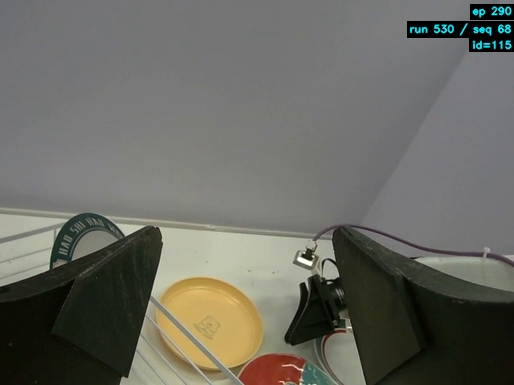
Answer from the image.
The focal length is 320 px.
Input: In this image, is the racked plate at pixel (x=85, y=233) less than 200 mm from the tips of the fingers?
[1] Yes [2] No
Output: 2
